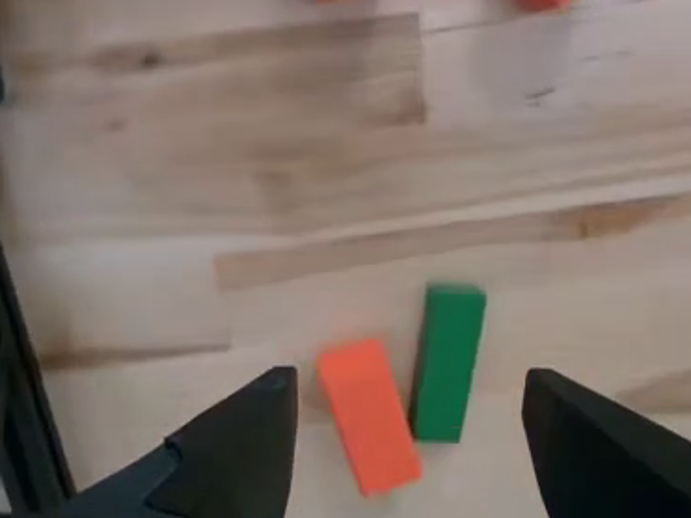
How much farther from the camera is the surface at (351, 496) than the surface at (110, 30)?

6.8 cm

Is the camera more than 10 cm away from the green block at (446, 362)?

yes

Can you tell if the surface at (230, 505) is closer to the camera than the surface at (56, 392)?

yes

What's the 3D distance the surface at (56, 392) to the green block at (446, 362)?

17.6 cm

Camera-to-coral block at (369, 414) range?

26.0 cm

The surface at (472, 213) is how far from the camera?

26.6 cm

